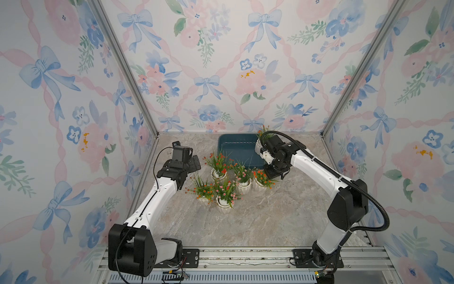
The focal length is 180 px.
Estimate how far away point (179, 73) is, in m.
0.946
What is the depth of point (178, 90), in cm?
102.0
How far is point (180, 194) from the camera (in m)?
0.952
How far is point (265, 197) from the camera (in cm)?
93.8
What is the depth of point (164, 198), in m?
0.516
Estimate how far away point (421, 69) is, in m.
0.632
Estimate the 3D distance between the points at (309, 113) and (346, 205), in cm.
82.3
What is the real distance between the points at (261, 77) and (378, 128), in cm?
61.7
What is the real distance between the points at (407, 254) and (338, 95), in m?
0.811
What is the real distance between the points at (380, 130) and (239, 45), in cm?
76.8
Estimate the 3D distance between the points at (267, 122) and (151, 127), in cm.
79.1
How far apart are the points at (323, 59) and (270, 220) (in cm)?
85.2
